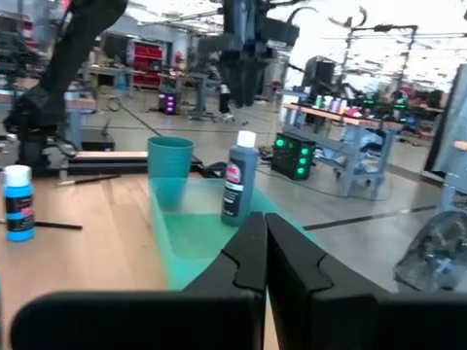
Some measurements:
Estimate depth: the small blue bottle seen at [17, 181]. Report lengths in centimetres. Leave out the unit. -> 40.3
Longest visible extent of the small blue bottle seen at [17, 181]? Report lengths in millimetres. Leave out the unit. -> 105
